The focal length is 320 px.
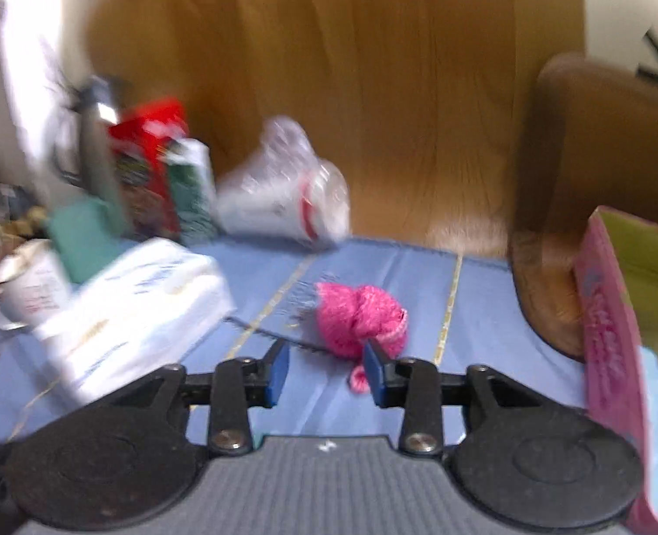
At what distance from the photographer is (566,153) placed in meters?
0.239

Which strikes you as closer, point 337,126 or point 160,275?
point 160,275

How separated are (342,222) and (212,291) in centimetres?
16.4

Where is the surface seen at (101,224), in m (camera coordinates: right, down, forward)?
(-0.308, -0.058, 0.357)

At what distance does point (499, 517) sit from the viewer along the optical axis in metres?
0.034

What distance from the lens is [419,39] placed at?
10.02 inches

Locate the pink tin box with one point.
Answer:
(612, 337)

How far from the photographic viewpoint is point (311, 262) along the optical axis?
338 mm

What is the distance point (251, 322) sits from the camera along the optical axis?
10.69 inches

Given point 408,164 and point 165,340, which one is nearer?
point 165,340

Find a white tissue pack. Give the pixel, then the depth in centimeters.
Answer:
[128,302], 20.0 centimeters

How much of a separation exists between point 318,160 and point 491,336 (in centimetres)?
25.3

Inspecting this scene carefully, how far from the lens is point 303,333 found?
25.9 centimetres

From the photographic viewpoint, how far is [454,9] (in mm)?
220

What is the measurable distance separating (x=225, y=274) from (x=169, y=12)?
0.376 meters

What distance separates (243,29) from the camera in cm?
30.0

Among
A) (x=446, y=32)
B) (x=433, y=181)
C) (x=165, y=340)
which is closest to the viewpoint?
(x=165, y=340)

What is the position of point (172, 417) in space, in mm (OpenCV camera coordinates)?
(-37, 36, 65)

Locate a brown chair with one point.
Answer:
(595, 171)

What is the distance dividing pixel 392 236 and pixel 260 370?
0.297 meters
